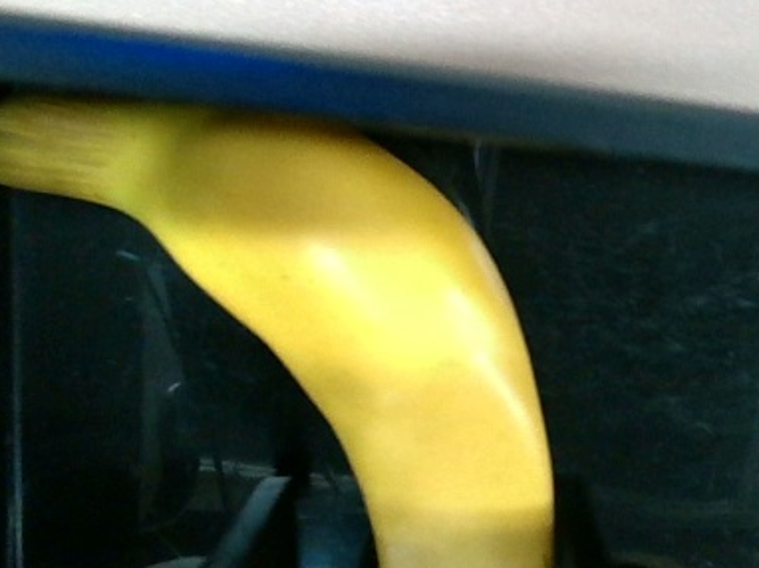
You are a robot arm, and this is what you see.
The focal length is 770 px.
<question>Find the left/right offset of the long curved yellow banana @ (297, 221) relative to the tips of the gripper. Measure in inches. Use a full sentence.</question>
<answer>The left/right gap between the gripper fingers and the long curved yellow banana @ (297, 221) measures 0.7in left.</answer>
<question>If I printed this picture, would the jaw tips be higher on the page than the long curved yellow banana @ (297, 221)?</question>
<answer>No.</answer>
